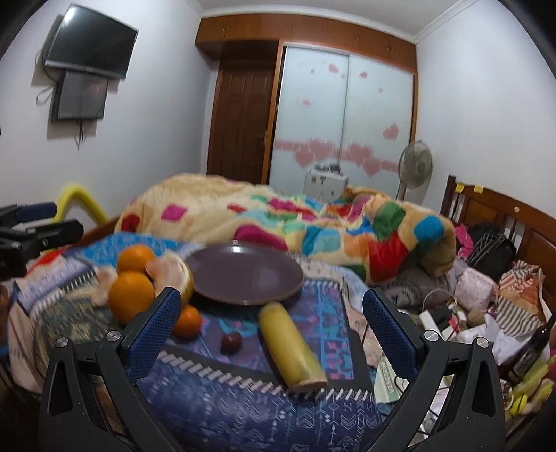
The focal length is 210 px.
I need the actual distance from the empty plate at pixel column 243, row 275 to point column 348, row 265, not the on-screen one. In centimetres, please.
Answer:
Looks like 35.0 centimetres.
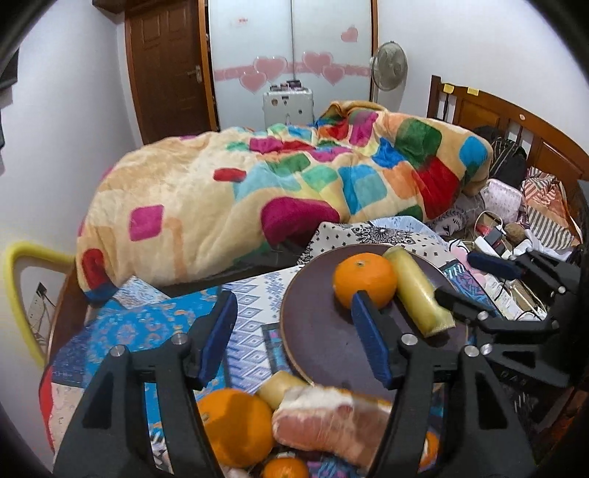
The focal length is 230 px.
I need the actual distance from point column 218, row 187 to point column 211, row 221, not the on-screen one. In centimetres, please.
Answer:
Looks like 9.3 centimetres.
